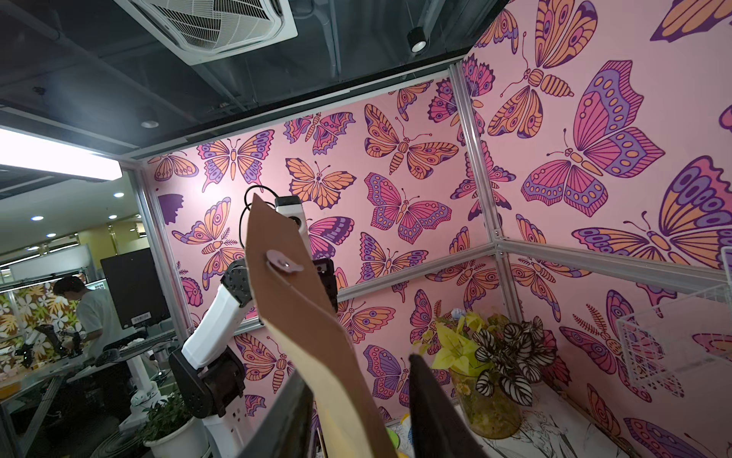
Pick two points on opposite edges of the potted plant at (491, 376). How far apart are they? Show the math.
Actual size ≈ 29.4 cm
Edges: (487, 437), (497, 314)
Size in pixels = √((497 - 487)² + (437 - 314)²) = 123 px
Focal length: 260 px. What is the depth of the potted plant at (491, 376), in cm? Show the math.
Distance = focal length × actual size / size in pixels = 260 × 29.4 / 123 = 62.1 cm
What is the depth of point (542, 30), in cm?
50.8
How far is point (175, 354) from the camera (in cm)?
47.8
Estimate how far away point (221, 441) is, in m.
0.49
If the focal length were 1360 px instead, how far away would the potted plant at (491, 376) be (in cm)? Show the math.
Distance = focal length × actual size / size in pixels = 1360 × 29.4 / 123 = 325.1 cm
